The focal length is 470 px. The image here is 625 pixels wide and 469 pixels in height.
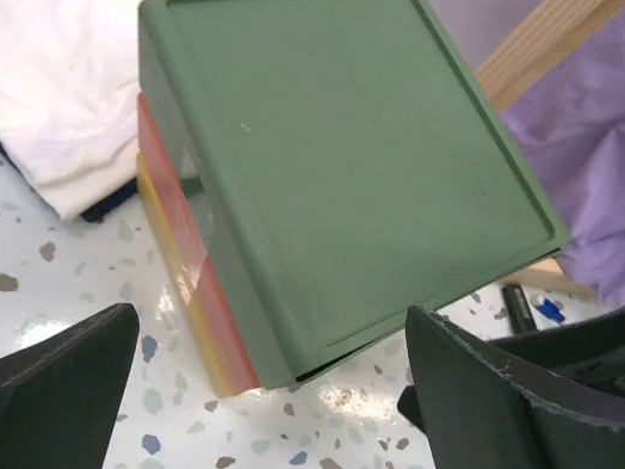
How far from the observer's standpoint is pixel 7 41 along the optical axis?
0.391m

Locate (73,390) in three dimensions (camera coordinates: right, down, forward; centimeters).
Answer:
(-5.4, 3.5, 10.2)

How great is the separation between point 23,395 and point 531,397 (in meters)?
0.090

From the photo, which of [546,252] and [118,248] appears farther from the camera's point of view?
[118,248]

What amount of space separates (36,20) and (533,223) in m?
0.436

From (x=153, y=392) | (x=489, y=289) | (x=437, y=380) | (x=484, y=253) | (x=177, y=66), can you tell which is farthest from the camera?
(x=489, y=289)

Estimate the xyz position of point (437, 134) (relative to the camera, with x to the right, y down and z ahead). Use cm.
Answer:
(7.1, -5.7, 26.7)

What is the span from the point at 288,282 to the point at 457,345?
4.20 inches

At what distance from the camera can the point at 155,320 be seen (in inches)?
15.22

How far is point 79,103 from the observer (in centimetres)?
40.2

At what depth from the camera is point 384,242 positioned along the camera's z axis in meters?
0.229

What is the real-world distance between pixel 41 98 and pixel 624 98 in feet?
1.695

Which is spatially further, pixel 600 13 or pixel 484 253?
pixel 600 13

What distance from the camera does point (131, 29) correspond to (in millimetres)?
426

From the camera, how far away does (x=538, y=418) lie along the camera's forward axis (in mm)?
71

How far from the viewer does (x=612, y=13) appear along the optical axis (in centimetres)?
30.5

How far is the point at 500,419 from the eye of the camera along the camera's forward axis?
0.084 metres

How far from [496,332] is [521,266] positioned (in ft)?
0.908

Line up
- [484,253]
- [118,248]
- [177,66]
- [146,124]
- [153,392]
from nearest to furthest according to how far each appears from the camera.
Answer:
[177,66], [484,253], [146,124], [153,392], [118,248]

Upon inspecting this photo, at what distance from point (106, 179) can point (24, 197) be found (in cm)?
7.8

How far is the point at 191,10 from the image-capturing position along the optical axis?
9.45 inches

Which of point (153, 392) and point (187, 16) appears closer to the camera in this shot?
point (187, 16)

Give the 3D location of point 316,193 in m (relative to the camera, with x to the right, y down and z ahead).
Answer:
(0.002, -0.020, 0.226)
